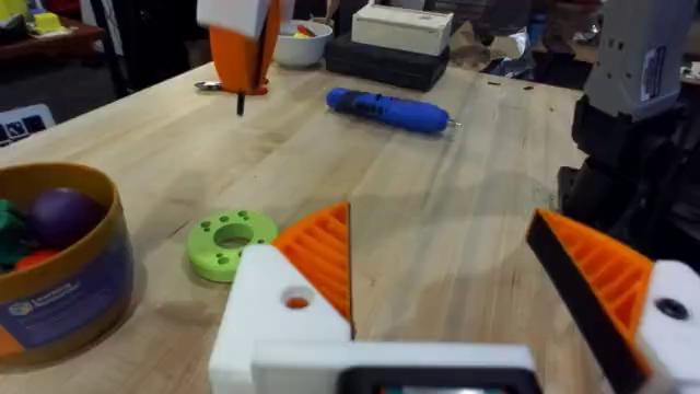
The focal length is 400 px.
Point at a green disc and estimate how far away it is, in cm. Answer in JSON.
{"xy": [232, 230], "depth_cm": 40.5}
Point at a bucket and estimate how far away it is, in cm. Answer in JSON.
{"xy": [67, 297], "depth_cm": 26.6}
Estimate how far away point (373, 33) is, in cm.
80.8
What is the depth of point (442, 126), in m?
0.614
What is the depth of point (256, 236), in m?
0.387
